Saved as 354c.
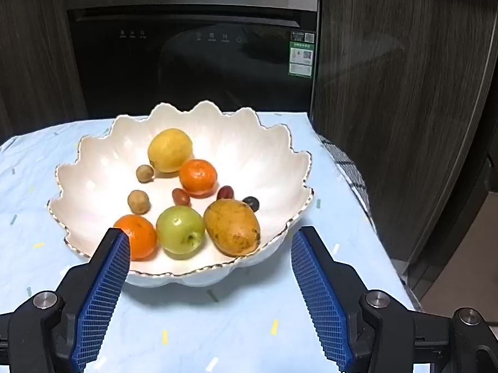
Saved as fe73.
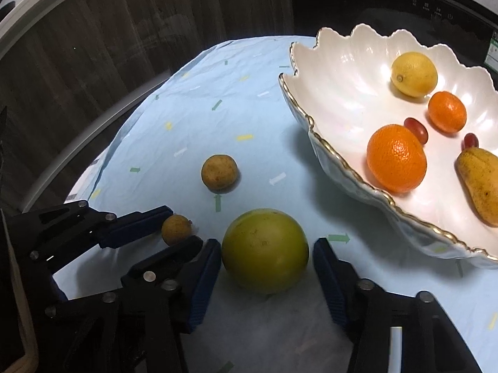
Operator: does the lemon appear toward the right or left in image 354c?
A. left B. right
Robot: A.
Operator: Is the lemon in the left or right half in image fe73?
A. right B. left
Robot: A.
